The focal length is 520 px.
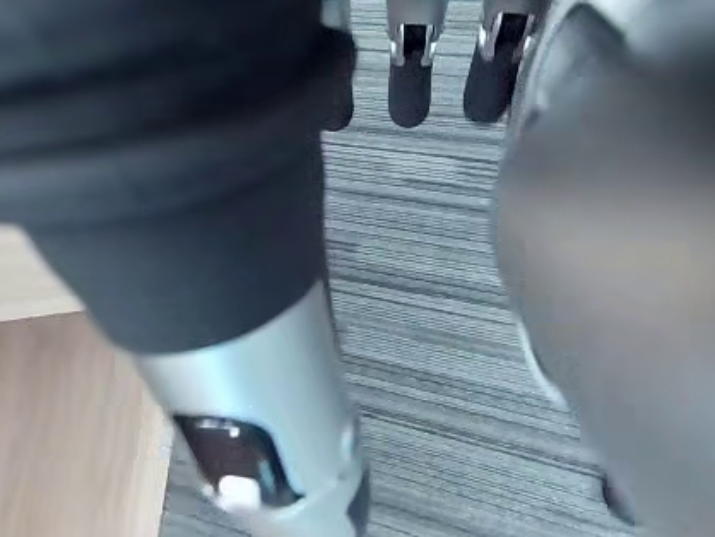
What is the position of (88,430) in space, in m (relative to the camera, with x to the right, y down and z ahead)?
(-0.326, 0.194, 0.638)

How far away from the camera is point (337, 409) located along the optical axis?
7.6 cm

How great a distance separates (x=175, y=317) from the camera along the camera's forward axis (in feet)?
0.204

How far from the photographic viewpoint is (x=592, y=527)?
22.45 inches

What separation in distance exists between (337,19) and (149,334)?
0.093 metres

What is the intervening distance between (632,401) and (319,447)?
0.204 ft

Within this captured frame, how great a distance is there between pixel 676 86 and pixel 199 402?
3.84 inches

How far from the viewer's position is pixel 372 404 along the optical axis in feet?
2.047

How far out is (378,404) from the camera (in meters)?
0.622

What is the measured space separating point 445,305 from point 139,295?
555mm

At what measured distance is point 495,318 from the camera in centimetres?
58.7

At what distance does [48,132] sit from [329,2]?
8.2 cm

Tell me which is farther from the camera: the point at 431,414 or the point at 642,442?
the point at 431,414

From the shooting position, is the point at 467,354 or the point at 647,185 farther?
the point at 467,354

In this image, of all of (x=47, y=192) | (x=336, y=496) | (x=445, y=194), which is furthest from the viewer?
(x=445, y=194)

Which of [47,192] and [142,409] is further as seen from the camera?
[142,409]

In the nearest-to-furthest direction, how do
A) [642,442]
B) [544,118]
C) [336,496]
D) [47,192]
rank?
[47,192] < [336,496] < [642,442] < [544,118]

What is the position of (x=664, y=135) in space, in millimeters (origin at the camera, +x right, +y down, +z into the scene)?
(55, -24, 94)

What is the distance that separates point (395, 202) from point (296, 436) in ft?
1.809

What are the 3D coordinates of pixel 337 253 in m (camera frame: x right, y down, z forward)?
(-0.024, -0.019, 0.629)

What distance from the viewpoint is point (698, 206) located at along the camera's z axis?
3.37 inches

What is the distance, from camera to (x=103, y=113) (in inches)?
1.84

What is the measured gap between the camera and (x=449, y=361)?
1.972 ft
